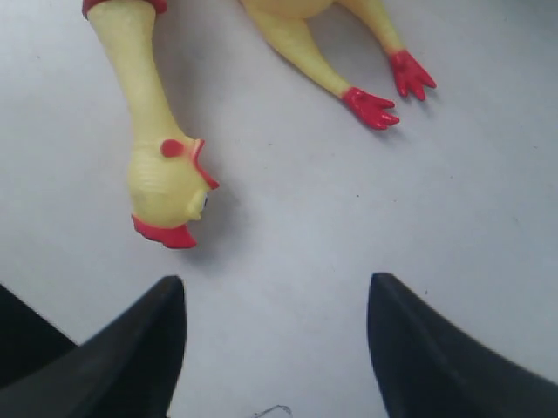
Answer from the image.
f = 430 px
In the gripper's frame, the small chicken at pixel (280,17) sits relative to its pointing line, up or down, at 80 millimeters up.
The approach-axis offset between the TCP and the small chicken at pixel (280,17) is 223 millimeters.
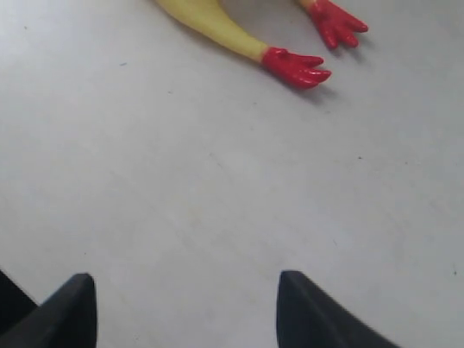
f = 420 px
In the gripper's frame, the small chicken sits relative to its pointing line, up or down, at 80 millimeters up.
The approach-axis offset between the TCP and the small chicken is 222 millimeters.
